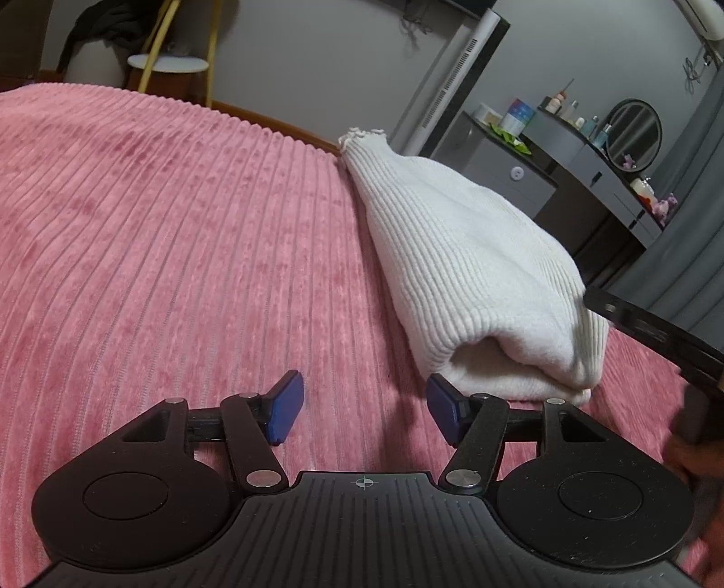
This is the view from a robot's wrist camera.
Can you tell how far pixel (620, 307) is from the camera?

17.8 centimeters

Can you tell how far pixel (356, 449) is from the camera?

13.6 centimeters

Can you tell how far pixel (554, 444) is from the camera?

6.7 centimeters

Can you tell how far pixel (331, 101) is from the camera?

139.6 centimeters

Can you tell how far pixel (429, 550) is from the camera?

4.2 centimeters

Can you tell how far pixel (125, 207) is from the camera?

16.3 centimeters

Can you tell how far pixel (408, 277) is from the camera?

18.0 centimeters

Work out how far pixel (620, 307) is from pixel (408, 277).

14.8 centimeters

